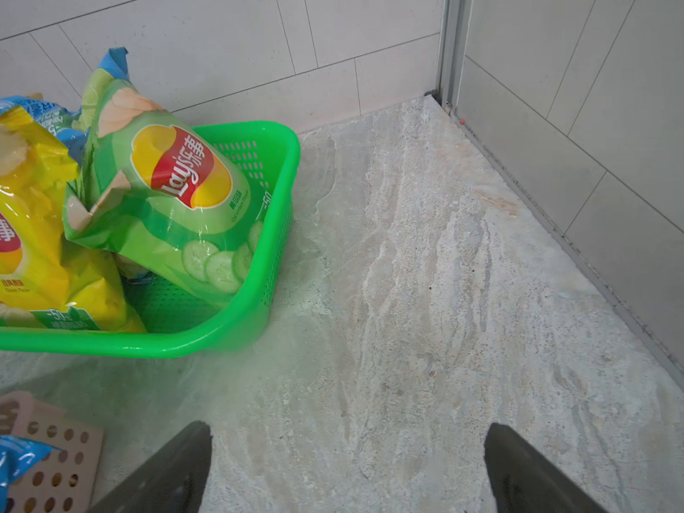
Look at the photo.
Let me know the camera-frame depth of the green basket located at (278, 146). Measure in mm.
Around 346 mm
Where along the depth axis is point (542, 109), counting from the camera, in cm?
Around 34.6 cm
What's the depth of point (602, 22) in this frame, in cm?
Around 25.8 cm
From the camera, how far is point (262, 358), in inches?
Around 11.2 in
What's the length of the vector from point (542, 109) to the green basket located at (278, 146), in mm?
Around 318 mm
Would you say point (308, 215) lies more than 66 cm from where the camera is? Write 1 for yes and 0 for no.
0
